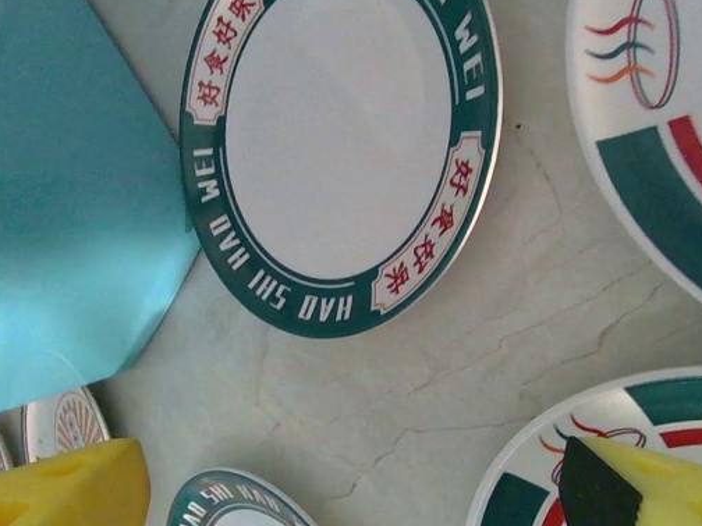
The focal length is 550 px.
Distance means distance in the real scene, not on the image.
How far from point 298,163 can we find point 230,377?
12.8cm

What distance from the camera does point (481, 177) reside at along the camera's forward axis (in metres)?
0.18

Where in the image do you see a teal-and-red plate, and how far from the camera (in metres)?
[534,496], 0.186 metres

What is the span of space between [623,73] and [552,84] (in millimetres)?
26

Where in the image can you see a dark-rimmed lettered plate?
(339, 120)

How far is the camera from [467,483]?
0.699ft

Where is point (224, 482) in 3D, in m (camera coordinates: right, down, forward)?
(-0.069, 0.120, 0.297)

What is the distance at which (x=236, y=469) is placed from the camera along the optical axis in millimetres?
310

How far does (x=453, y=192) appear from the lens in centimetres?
20.0

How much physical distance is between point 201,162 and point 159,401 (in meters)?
0.17

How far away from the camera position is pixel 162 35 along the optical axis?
1.062 ft

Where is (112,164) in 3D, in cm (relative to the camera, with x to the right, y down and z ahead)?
(-12.0, -4.9, 27.2)

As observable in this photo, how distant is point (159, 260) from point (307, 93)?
0.12m

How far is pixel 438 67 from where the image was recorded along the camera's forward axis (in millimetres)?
207

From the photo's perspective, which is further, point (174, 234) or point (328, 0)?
point (174, 234)

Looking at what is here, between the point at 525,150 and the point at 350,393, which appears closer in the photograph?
the point at 525,150

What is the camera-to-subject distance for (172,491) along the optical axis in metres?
0.36

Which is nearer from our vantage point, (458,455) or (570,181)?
(570,181)

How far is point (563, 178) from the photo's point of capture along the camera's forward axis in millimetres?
180
